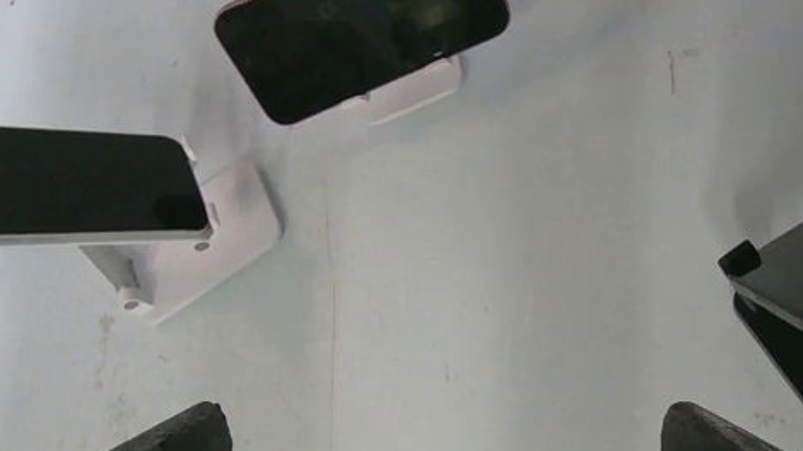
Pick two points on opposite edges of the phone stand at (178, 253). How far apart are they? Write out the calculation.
Real size ≈ 10.8 cm
Opposite edges: (115, 288), (271, 203)
Size in the image = sqrt((271 - 115)^2 + (288 - 203)^2) = 178 px
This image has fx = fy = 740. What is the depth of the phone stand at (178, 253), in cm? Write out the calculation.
Depth = focal length * real size / size in the image = 740 * 10.8 / 178 = 44.9 cm
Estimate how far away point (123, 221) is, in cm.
37.3
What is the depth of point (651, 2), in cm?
39.2
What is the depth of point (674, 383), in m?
0.343
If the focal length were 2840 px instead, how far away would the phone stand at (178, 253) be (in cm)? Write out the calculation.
Depth = focal length * real size / size in the image = 2840 * 10.8 / 178 = 172.3 cm
